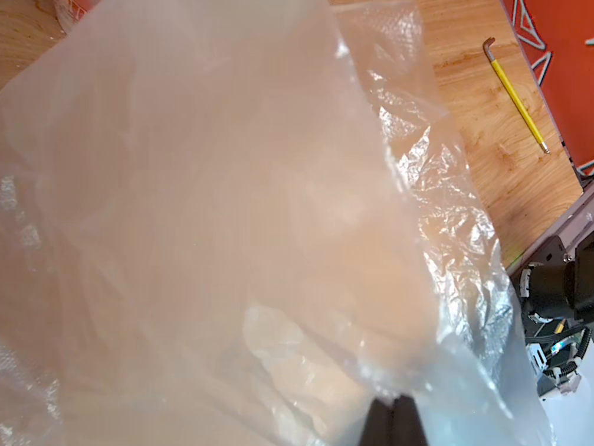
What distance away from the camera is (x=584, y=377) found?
48.6 cm

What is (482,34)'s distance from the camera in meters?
0.539

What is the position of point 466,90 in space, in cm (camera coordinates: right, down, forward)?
(23.1, -17.0, 49.8)

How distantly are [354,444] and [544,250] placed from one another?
0.443 m

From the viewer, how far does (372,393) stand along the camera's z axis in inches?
5.91

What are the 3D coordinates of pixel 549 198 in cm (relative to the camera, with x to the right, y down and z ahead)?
(38.0, -3.4, 53.2)

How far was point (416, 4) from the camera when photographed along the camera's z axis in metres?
0.484

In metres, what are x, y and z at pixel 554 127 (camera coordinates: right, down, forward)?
(0.425, -0.148, 0.574)

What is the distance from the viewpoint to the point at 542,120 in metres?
0.563

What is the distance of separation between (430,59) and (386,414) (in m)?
0.482

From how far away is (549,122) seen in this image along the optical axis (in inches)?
22.45

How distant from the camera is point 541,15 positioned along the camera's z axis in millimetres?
578

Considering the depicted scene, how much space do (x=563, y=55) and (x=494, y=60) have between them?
162 mm

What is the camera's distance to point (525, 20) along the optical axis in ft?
1.977

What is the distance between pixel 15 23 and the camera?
31.0 cm
